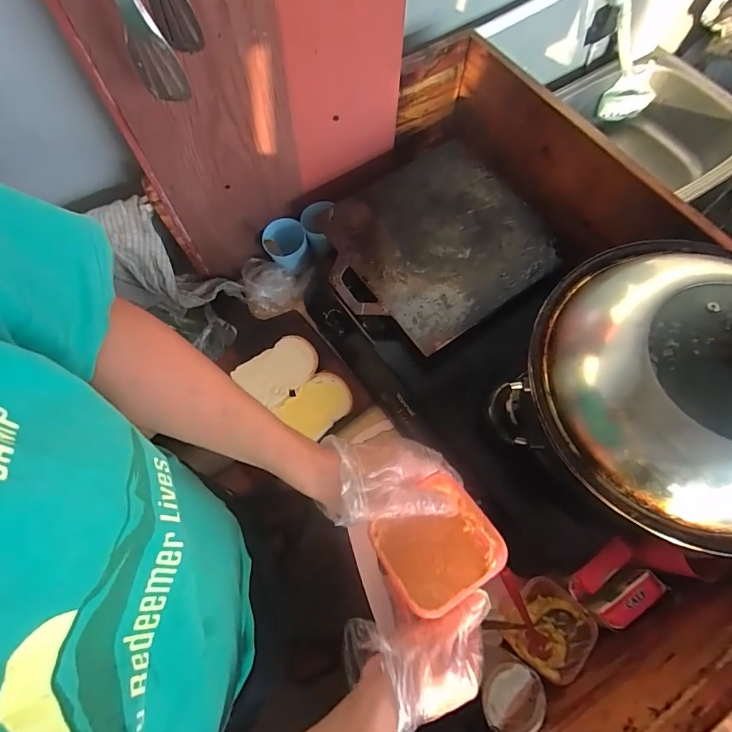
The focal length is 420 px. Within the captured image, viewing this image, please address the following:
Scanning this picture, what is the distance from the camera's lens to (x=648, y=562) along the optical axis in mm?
558

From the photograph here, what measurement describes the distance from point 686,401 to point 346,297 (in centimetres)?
41.1

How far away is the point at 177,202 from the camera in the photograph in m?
0.63

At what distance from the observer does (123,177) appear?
0.66m

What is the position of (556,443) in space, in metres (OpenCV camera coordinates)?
(0.190, 0.077, 0.417)

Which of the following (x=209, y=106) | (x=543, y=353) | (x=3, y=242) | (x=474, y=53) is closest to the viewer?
(x=3, y=242)

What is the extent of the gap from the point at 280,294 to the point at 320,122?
278 mm

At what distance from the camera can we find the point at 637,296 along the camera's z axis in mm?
449

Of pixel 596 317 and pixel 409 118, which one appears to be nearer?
pixel 596 317

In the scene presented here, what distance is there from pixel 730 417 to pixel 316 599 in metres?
1.07

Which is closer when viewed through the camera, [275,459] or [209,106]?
[275,459]

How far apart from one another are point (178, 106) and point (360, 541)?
618 mm

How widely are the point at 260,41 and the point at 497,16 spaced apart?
0.49 meters

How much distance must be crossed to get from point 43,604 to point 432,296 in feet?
1.70

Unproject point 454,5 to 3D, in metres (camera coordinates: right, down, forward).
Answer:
(0.151, -0.617, 0.716)

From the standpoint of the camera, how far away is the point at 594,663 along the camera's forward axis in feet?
1.66

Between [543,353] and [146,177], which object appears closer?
[543,353]

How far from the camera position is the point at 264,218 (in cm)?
70.5

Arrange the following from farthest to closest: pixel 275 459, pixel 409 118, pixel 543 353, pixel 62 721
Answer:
1. pixel 409 118
2. pixel 543 353
3. pixel 275 459
4. pixel 62 721

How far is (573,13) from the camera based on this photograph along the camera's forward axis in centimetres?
85.1

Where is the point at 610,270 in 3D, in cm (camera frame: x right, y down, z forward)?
(27.5, -10.8, 47.2)

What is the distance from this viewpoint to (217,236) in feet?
2.31

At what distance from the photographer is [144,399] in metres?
0.35
